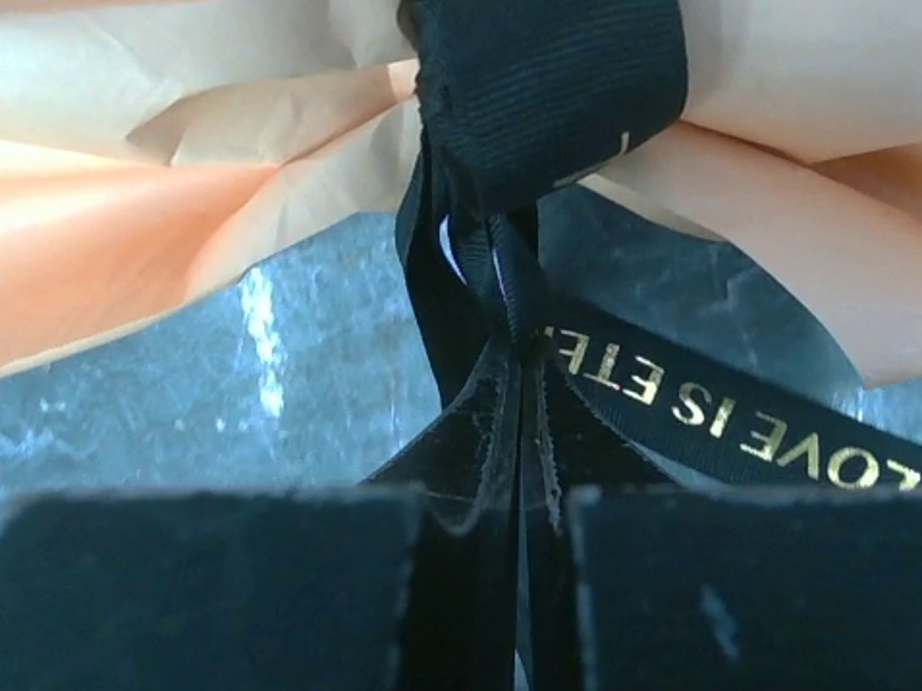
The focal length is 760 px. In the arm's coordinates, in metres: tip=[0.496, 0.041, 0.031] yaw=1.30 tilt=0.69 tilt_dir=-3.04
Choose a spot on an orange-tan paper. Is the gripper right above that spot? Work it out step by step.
Orange-tan paper: pixel (166, 70)
Where the gripper would land: (545, 328)
Gap right in the picture ≈ -0.061 m
Gap up in the picture ≈ 0.055 m
Picture right, in the arm's axes = (cos(yaw), sin(yaw)) = (cos(1.30), sin(1.30)) = (0.267, 0.964)
Picture up, in the arm's axes = (-sin(yaw), cos(yaw)) = (-0.964, 0.267)
Move = gap right × picture right + gap up × picture up = -0.061 × (0.267, 0.964) + 0.055 × (-0.964, 0.267) = (-0.069, -0.044) m
Target = tip + move = (0.496, 0.041) + (-0.069, -0.044) = (0.427, -0.003) m
Length of the move = √((-0.069)² + (-0.044)²) = 0.082 m
Lined up (within 0.02 m)? 0.082 ≥ 0.02, so no
